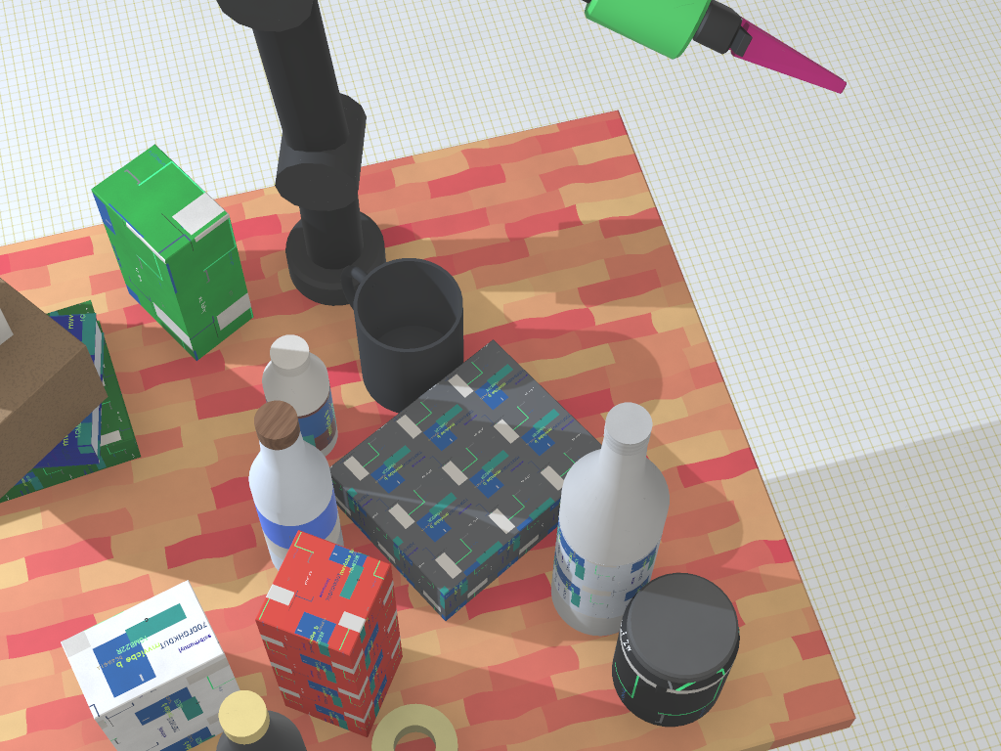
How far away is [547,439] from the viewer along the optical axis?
1304mm

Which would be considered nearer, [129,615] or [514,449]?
[129,615]

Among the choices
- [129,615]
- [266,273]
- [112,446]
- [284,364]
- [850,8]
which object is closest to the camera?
[129,615]

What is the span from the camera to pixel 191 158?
234.1 cm

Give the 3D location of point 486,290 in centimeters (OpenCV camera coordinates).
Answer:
(-1.3, -7.5, 144.0)

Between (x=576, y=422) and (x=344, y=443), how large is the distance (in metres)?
0.201

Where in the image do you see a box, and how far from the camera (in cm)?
(175, 250), 126.4 cm

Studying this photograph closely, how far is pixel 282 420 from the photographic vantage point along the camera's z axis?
111.8cm

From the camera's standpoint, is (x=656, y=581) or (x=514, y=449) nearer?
(x=656, y=581)

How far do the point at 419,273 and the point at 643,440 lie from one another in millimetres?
363

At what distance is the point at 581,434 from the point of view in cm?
130.7

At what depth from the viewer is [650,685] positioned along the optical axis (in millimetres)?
1180

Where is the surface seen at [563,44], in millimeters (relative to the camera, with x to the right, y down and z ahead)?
(95, -498, 2449)

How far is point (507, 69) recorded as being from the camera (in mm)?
2424

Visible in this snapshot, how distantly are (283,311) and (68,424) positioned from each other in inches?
9.02

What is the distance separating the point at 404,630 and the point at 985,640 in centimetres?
99.8

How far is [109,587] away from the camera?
1304 mm

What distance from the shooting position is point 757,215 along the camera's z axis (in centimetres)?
230.7
